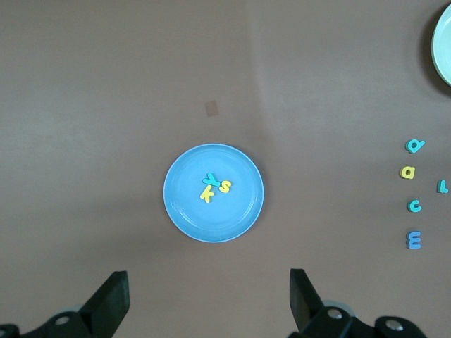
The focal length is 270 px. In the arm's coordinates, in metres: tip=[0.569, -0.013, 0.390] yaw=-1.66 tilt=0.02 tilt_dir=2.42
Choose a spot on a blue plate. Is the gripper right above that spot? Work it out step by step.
Blue plate: at (191, 212)
Going straight down, the gripper lands at: (225, 182)
Offset right in the image ≈ -0.072 m
Offset up in the image ≈ -0.061 m
Image right, in the arm's axes = (cos(yaw), sin(yaw)) = (cos(-1.66), sin(-1.66)) = (-0.089, -0.996)
Image up, in the arm's axes = (-sin(yaw), cos(yaw)) = (0.996, -0.089)
Move = offset right × image right + offset up × image up = -0.072 × (-0.089, -0.996) + (-0.061) × (0.996, -0.089) = (-0.054, 0.077) m
Target = tip + move = (0.569, -0.013) + (-0.054, 0.077) = (0.515, 0.064) m
Distance to move = √((-0.054)² + 0.077²) = 0.094 m
Lined up (within 0.02 m)? 0.094 ≥ 0.02, so no
